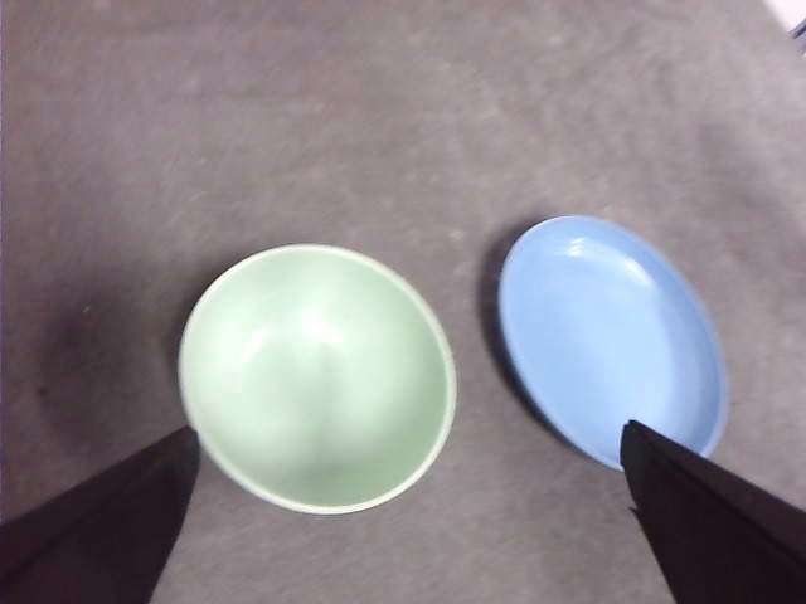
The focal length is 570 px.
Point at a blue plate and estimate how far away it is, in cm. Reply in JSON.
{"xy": [611, 340], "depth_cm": 44.0}
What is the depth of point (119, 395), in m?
0.288
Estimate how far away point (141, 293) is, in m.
0.313
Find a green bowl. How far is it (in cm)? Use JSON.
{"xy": [317, 374], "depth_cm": 33.1}
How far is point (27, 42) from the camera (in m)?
0.347
